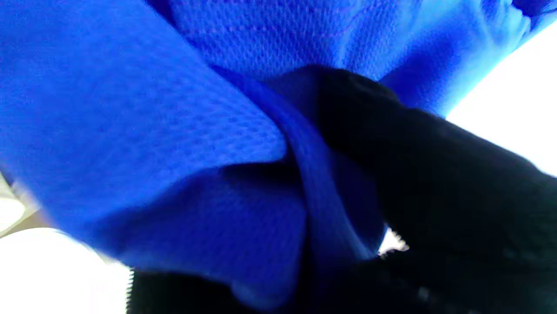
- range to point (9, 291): 17 cm
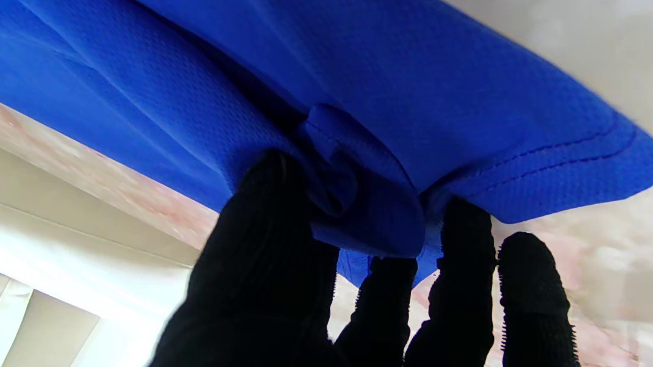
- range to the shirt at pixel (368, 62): 9 cm
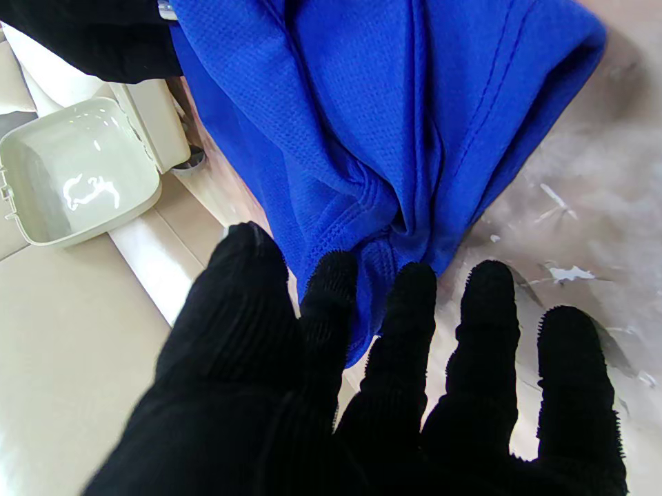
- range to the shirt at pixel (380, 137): 12 cm
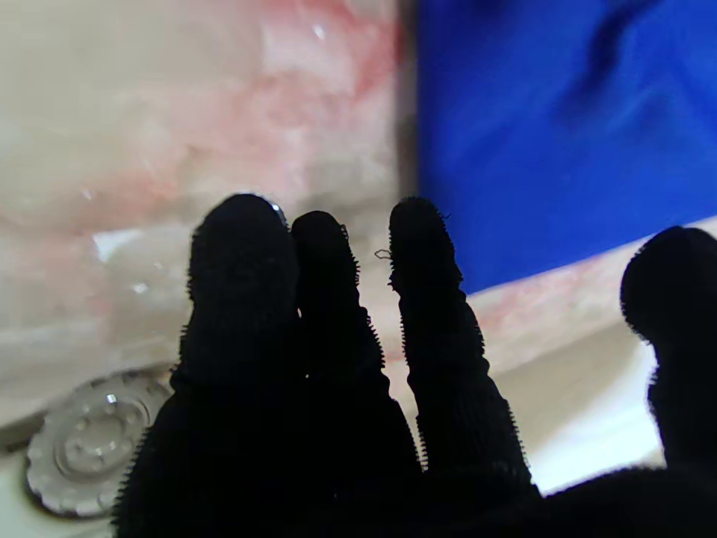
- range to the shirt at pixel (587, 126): 19 cm
